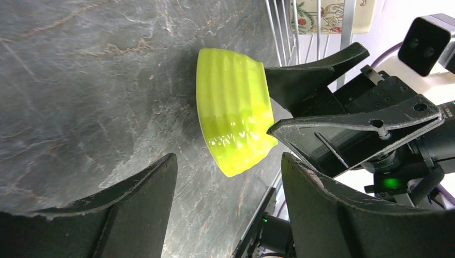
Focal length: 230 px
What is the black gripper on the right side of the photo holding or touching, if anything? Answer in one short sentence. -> It is holding a yellow-green object with a ridged surface.
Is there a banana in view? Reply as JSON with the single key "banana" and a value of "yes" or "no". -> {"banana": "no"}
The object @ 233,107 — real length? -> 10cm
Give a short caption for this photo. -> Black gripper with yellow-green ridged object
Give me the width of the object @ 233,107, please. -> 5cm
the depth at the object @ 233,107? -> 16cm
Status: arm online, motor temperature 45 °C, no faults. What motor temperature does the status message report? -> 45 °C
